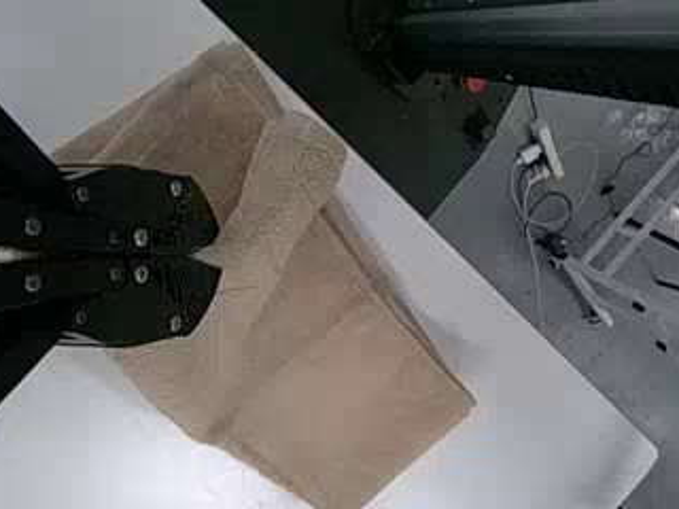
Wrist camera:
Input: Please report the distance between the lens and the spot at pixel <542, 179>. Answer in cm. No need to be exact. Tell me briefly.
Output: That's 149 cm.
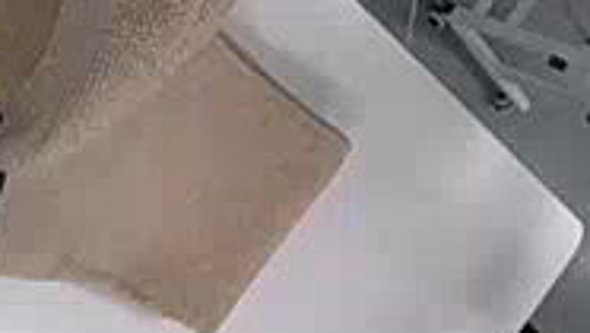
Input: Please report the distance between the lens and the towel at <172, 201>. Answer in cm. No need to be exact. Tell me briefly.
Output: That's 44 cm.
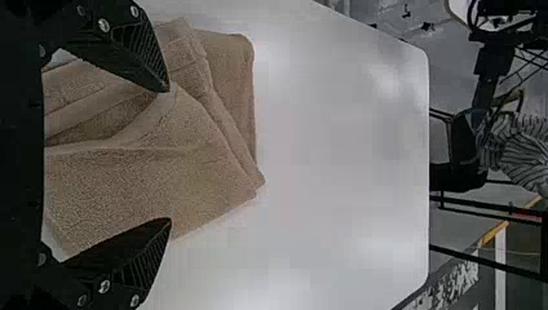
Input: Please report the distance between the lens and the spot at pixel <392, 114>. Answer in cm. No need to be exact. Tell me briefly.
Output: That's 60 cm.
